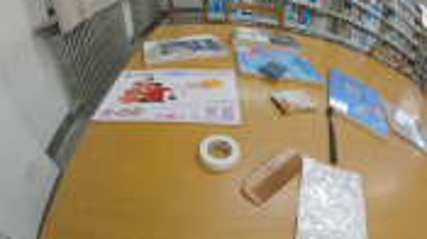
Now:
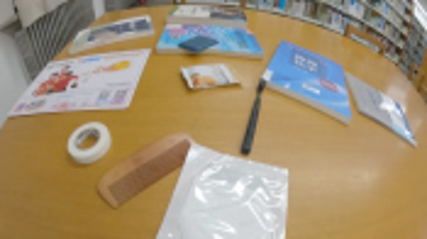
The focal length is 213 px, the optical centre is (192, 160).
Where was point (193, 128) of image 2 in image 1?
[297, 144]
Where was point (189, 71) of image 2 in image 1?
[278, 96]
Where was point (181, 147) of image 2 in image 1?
[296, 158]
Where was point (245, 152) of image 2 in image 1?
[334, 162]
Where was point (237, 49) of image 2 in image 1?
[304, 77]
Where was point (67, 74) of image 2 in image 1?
[155, 85]
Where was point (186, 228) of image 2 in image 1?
[314, 216]
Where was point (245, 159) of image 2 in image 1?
[335, 168]
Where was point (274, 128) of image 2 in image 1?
[346, 145]
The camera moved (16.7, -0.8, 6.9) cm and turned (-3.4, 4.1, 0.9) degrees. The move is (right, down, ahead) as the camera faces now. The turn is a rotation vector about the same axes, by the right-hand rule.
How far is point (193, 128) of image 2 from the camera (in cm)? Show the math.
In image 1: (297, 144)
Lens distortion: too large to triangulate
Depth by eye ~ 30.8 cm
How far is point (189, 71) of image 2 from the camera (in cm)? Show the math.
In image 1: (278, 96)
Lens distortion: too large to triangulate
Depth by eye ~ 37.9 cm
